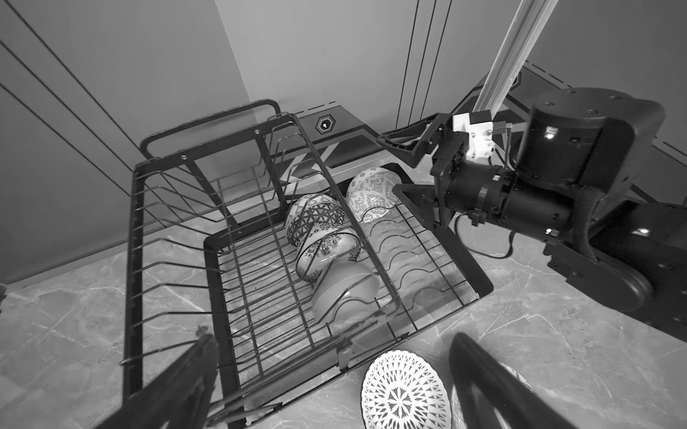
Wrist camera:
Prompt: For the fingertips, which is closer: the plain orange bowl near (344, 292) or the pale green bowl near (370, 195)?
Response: the plain orange bowl

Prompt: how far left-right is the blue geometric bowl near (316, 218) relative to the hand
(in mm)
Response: left 27 mm

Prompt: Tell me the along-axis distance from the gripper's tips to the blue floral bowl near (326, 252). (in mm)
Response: 259 mm

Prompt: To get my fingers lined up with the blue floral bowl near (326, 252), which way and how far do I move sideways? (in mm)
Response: left 10 mm

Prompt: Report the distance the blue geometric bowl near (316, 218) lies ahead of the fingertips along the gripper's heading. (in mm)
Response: 285 mm

